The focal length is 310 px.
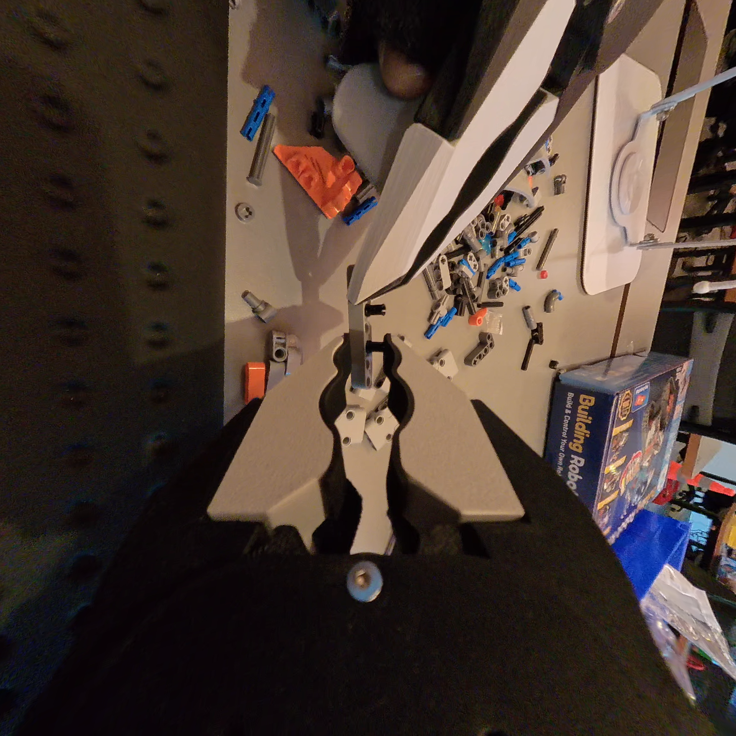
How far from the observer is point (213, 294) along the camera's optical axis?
12.8cm

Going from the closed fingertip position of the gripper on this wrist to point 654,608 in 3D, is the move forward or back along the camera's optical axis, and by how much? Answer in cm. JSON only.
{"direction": "forward", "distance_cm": 22.1}

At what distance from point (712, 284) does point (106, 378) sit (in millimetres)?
419

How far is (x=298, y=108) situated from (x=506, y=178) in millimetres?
104

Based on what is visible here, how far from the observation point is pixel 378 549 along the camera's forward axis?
0.766 ft

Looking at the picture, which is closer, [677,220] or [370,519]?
[370,519]

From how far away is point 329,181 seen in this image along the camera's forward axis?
0.160 meters

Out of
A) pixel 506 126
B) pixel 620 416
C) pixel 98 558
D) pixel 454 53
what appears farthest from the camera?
pixel 620 416

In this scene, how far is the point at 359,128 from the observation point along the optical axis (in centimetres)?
10.7

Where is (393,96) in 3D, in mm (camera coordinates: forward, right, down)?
(100, 8, -88)

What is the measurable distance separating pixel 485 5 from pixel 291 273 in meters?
0.118

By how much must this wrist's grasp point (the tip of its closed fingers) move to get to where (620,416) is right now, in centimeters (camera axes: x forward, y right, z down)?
(15.9, 25.4, 6.3)

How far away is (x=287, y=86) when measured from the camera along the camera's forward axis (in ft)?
0.471

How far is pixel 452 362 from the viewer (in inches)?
9.17

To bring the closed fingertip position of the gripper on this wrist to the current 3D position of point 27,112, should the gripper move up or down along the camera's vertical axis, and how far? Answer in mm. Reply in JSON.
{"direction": "up", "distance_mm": 59}

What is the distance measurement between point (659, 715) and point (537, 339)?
0.984 ft

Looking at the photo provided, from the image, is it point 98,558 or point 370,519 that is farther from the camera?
point 370,519

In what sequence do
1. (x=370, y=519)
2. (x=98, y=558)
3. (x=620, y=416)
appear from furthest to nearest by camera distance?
(x=620, y=416) → (x=370, y=519) → (x=98, y=558)

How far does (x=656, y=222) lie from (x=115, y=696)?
65.0 centimetres

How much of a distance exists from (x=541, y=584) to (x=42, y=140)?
168mm

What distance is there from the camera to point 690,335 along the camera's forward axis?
1.031 m

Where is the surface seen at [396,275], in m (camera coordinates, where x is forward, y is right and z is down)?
(0.119, 0.011, -0.036)

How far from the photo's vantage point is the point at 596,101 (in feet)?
0.963

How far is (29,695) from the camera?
0.112 meters

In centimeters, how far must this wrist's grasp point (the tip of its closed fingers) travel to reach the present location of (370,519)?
14.3

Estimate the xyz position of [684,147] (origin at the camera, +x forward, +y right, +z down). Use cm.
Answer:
(44.8, 45.9, -32.1)

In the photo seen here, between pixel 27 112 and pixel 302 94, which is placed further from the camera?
pixel 302 94
